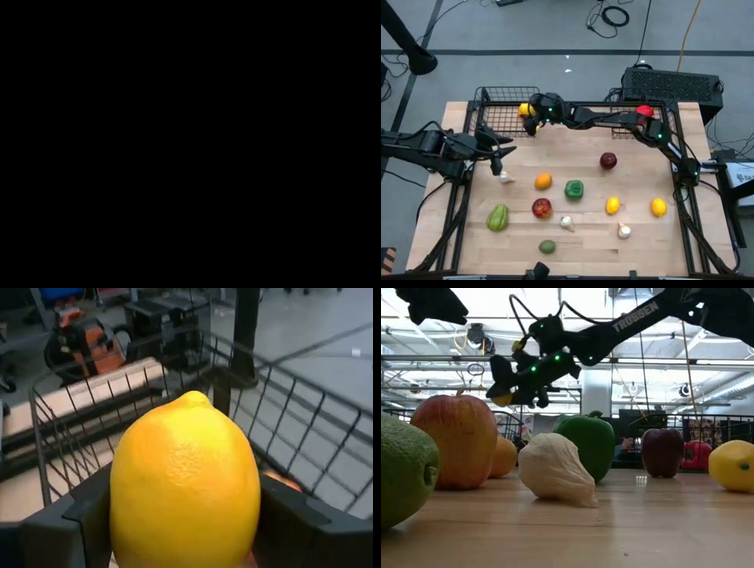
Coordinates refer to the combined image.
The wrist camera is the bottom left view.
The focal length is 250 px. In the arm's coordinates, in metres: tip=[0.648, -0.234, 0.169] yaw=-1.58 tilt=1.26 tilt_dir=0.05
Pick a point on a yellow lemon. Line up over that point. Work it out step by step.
Yellow lemon: at (183, 482)
Going straight down, the gripper lands at: (182, 472)
Error right in the image ≈ 0.002 m
Error up in the image ≈ -0.029 m
Image right, in the arm's axes = (cos(yaw), sin(yaw)) = (cos(-1.58), sin(-1.58)) = (-0.009, -1.000)
Image up, in the arm's axes = (-sin(yaw), cos(yaw)) = (1.000, -0.009)
Move = error right * image right + error up * image up = 0.002 * (-0.009, -1.000) + (-0.029) * (1.000, -0.009) = (-0.029, -0.002) m
Goal = tip + move = (0.648, -0.234) + (-0.029, -0.002) = (0.619, -0.236) m
Distance to move = sqrt((-0.029)^2 + (-0.002)^2) = 0.029 m
Lined up to begin with (within 0.02 m)? 0.029 >= 0.02, so no
